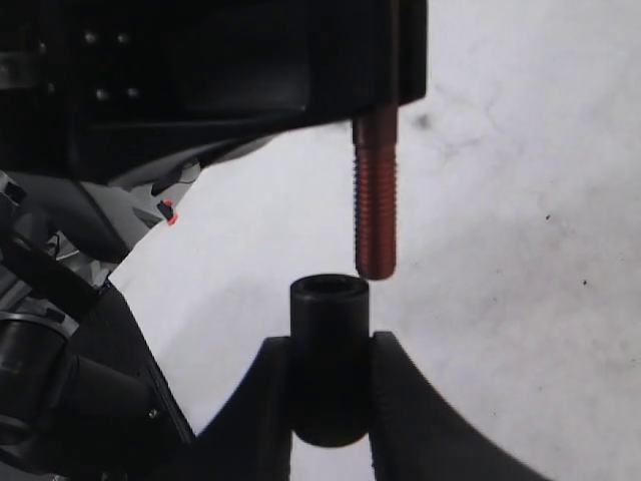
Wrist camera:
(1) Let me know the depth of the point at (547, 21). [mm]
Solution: 422 mm.
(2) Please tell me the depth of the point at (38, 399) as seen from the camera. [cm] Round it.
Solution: 37 cm.
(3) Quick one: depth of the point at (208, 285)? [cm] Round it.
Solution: 52 cm.
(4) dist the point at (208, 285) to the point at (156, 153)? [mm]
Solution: 422 mm.
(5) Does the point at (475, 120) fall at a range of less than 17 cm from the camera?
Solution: Nope.
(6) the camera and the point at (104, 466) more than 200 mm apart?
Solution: Yep.
